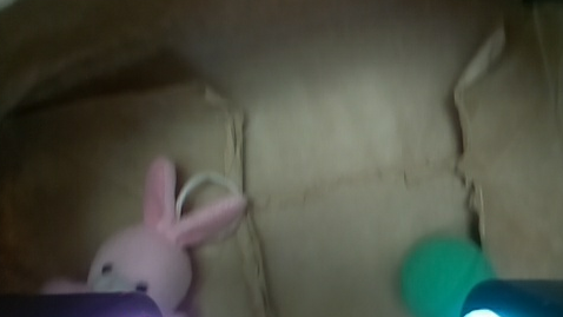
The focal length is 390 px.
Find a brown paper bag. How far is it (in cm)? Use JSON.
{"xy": [345, 129], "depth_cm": 17.7}
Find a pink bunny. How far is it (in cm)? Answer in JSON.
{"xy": [154, 252], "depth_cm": 14.7}
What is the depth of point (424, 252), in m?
0.159
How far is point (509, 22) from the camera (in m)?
0.163
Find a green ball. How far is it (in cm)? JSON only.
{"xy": [442, 278], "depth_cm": 14.9}
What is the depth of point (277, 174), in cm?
17.5
